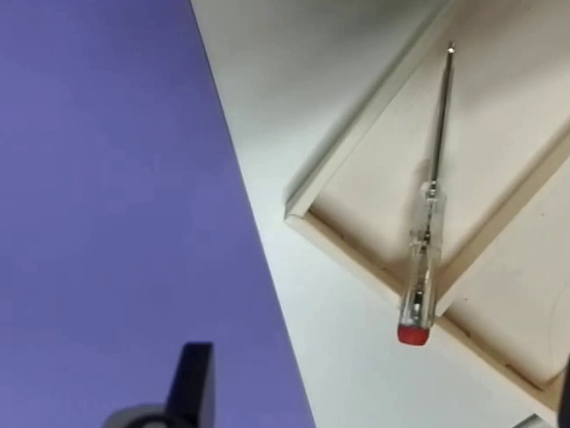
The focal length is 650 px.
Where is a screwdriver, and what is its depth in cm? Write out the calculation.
Location: (426, 234)
Endpoints: (413, 345), (451, 42)
Size in the image = √((451 - 413)² + (345 - 42)²) = 305 px
Physical size ≈ 14.3 cm
Distance from the camera = focal length × physical size / size in the image = 650 × 14.3 / 305 = 30.5 cm
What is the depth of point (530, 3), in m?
0.294
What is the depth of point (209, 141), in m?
0.321
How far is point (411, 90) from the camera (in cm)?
30.7
